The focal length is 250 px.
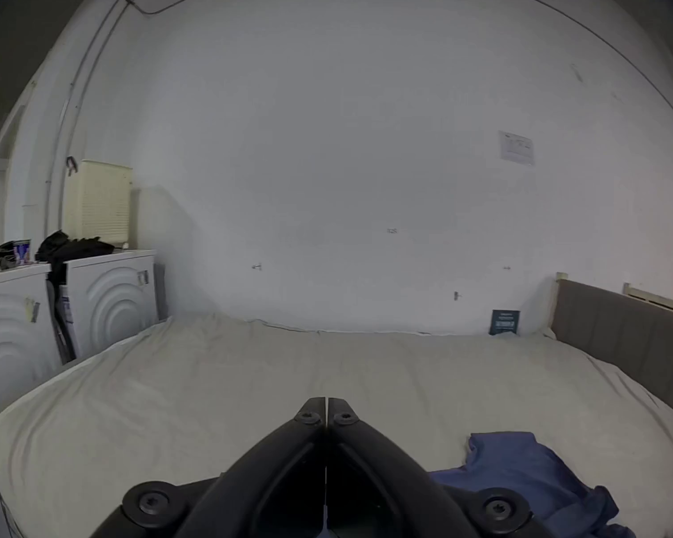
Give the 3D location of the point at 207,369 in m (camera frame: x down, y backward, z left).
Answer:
(0.298, -0.653, 0.386)

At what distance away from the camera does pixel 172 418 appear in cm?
41.8

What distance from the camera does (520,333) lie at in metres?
1.12

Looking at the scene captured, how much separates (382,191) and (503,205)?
62.3 centimetres

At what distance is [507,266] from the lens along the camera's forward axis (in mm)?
1100

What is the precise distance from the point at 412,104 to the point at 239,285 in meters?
1.28

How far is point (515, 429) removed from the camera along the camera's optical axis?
41.2 centimetres

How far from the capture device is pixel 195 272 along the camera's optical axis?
1272mm

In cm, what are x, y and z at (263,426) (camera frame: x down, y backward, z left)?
(33.4, -45.3, 15.5)

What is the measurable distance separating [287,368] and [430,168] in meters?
1.05

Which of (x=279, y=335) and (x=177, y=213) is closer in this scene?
(x=279, y=335)

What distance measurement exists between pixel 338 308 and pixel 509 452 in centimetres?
94.5

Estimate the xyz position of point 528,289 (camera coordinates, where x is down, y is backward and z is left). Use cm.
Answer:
(8.9, -109.5, -101.8)

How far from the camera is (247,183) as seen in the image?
1.19 meters

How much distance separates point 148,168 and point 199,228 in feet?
2.03

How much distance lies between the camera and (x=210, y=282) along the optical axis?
1266 millimetres

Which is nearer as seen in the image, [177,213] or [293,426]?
[293,426]

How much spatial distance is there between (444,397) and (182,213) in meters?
1.50

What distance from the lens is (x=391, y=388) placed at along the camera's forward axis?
25.10 inches

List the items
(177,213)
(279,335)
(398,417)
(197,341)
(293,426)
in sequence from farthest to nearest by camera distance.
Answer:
1. (177,213)
2. (279,335)
3. (197,341)
4. (398,417)
5. (293,426)

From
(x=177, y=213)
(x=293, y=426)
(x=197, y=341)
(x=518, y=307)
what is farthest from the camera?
(x=177, y=213)

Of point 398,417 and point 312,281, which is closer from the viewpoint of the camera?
point 398,417

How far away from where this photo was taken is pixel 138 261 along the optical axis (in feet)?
3.39
